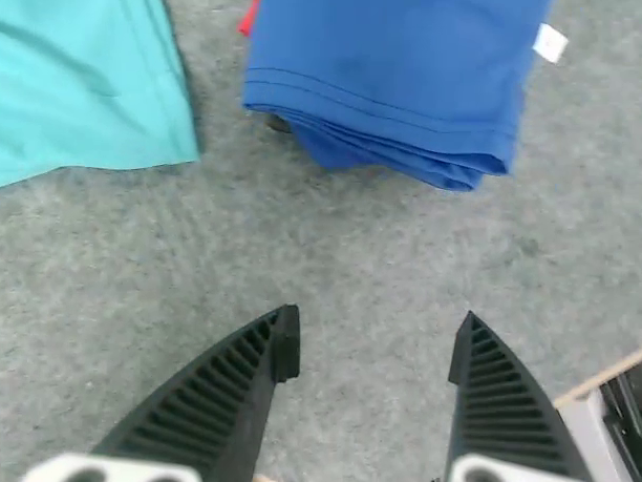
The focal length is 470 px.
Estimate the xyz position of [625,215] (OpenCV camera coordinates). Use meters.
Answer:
(0.216, -0.018, 0.332)

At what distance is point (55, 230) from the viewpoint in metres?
0.258

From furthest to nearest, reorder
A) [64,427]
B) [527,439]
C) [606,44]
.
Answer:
1. [606,44]
2. [64,427]
3. [527,439]

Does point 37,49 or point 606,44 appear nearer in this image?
point 37,49

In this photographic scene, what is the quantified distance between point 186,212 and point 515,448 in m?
0.225

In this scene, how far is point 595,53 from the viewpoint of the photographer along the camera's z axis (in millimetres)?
333

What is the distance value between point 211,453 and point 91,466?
0.063ft

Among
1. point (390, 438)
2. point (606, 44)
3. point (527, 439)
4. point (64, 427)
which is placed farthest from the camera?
point (606, 44)

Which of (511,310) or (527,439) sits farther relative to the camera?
(511,310)

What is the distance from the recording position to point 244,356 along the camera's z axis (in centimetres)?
11.3

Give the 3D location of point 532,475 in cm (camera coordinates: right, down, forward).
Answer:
(3.3, 3.6, 7.3)

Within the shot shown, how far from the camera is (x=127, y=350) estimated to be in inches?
10.31

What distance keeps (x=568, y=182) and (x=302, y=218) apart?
0.614 ft

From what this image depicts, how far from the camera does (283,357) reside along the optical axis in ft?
0.404

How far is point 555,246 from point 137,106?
0.912 ft

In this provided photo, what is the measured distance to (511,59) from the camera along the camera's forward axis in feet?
0.782

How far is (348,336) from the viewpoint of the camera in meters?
0.287

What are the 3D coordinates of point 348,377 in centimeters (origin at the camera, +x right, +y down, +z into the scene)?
(1.7, 8.2, 28.4)

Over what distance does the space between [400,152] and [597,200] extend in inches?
6.79

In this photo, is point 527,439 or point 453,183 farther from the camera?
point 453,183

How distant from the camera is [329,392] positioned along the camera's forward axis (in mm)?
282

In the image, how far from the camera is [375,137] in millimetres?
241

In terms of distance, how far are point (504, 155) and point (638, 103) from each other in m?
0.186
